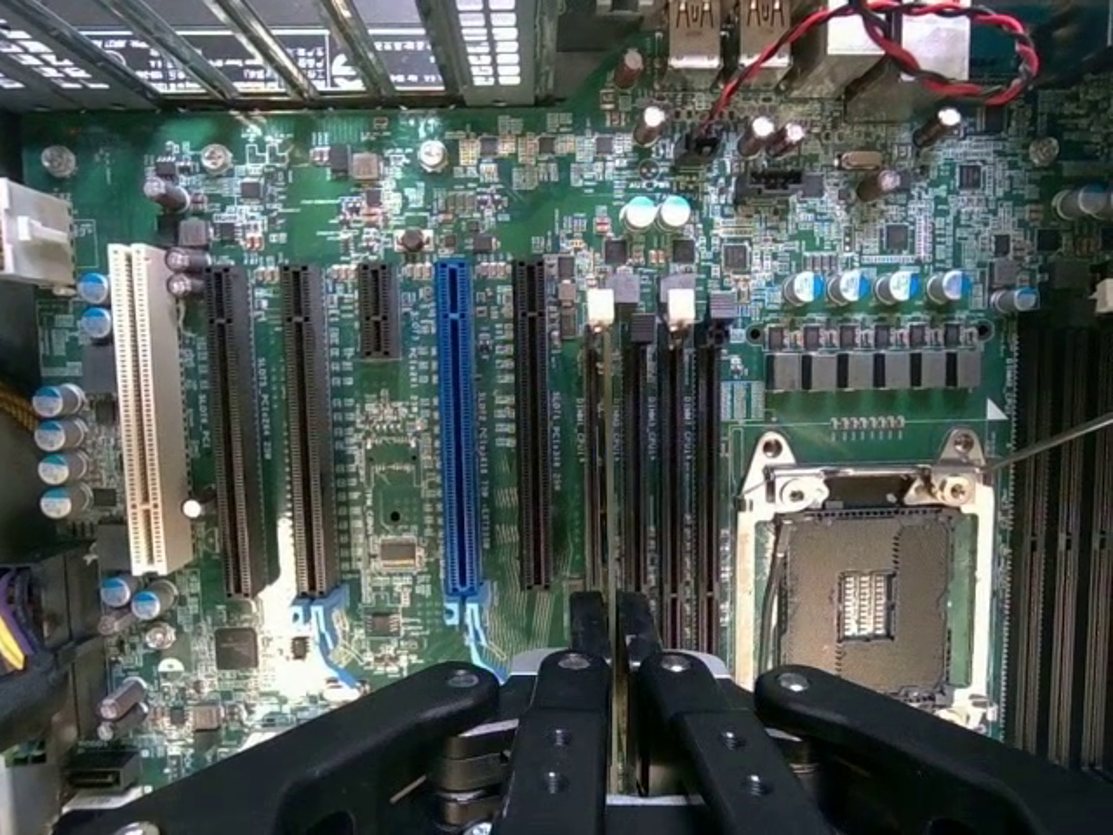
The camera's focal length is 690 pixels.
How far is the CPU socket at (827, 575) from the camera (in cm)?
20.9
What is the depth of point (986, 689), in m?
0.204
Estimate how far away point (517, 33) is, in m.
0.147
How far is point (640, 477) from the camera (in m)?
0.193
